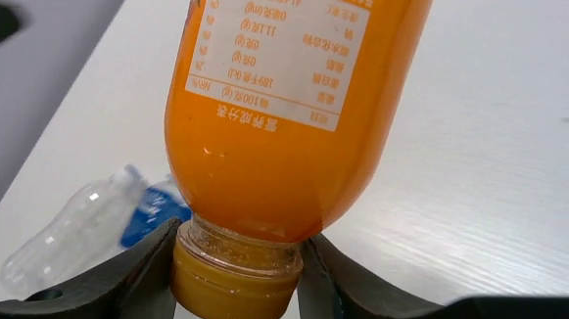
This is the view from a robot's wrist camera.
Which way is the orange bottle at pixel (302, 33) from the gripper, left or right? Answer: Right.
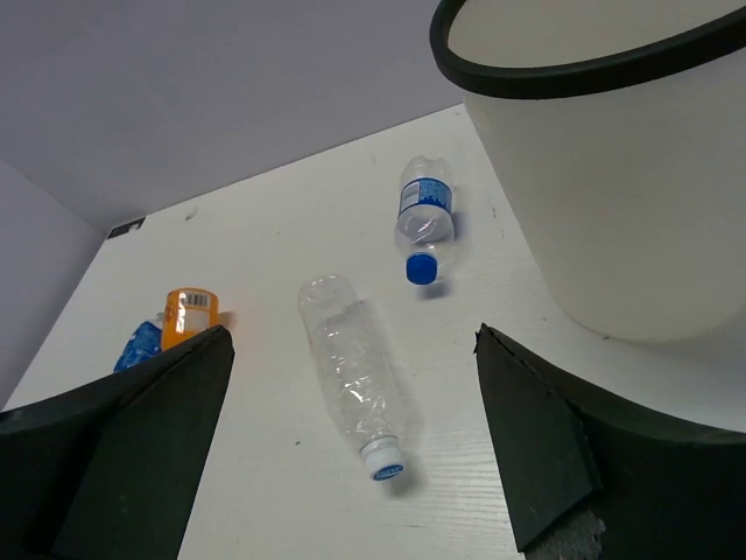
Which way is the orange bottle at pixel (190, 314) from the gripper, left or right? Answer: Left.
